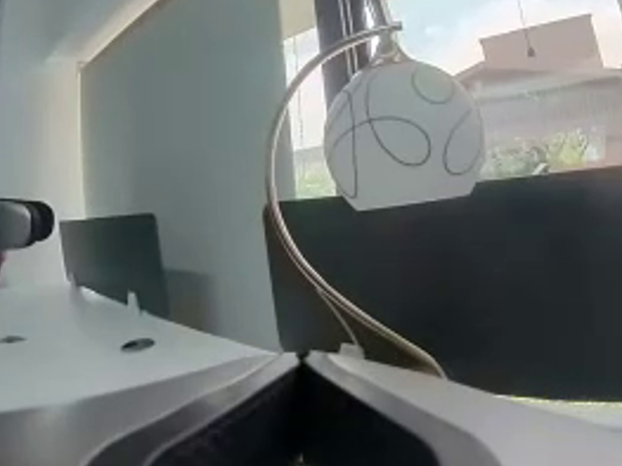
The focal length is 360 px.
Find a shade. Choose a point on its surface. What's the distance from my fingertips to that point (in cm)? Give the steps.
Where the fingertips would meet: pixel (296, 350), depth ~ 10.7 cm
Shade: pixel (398, 138), depth ~ 23.3 cm
Ahead = object depth - fingertip depth = 23.3 - 10.7 = 12.6 cm
Right of the fingertips ~ 6.0 cm
Down from the fingertips ~ -8.2 cm
Straight-line distance = sqrt(ahead**2 + right**2 + down**2) = sqrt(12.6**2 + 6.0**2 + (-8.2)**2) = 16.2 cm
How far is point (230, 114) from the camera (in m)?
0.838
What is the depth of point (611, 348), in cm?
26.1
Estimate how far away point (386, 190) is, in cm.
24.7
